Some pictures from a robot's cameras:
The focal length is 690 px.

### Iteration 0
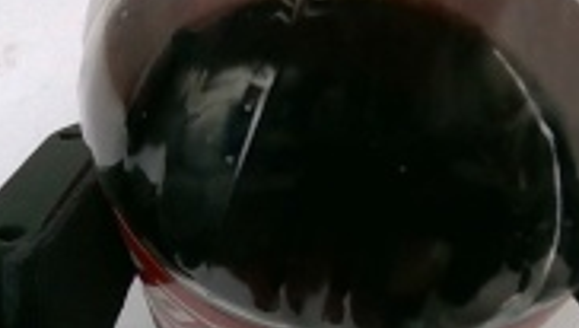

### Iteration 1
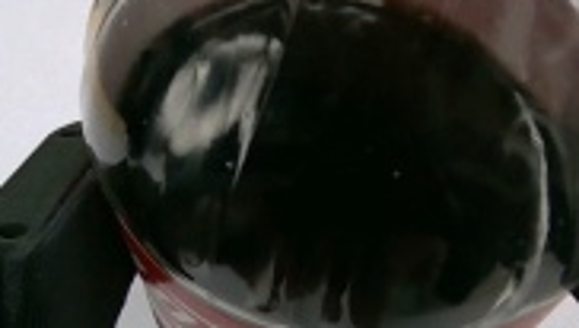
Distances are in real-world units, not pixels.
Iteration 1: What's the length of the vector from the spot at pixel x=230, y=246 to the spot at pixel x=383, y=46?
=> 1.0 in.
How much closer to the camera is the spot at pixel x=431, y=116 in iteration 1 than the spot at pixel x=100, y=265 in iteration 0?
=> 0.9 in.
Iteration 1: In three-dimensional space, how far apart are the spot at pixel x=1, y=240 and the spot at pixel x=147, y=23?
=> 1.1 in.
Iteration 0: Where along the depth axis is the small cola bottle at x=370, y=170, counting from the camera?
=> 2.7 in.
